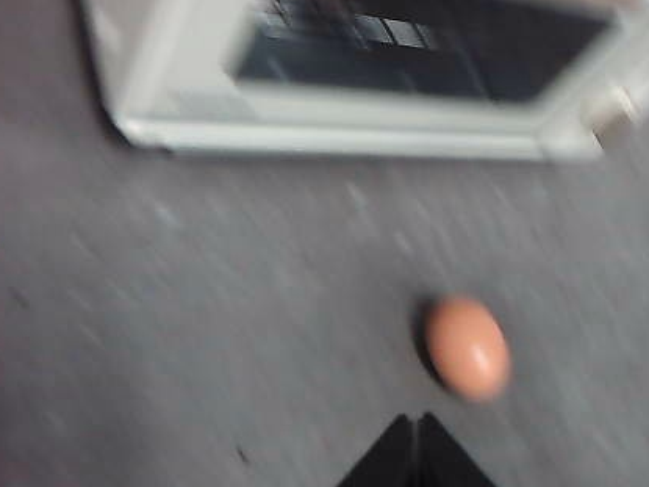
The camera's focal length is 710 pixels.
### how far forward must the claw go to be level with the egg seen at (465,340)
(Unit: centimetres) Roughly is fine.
25

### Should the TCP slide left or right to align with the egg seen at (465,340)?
right

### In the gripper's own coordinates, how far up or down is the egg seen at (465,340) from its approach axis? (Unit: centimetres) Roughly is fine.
down: 11

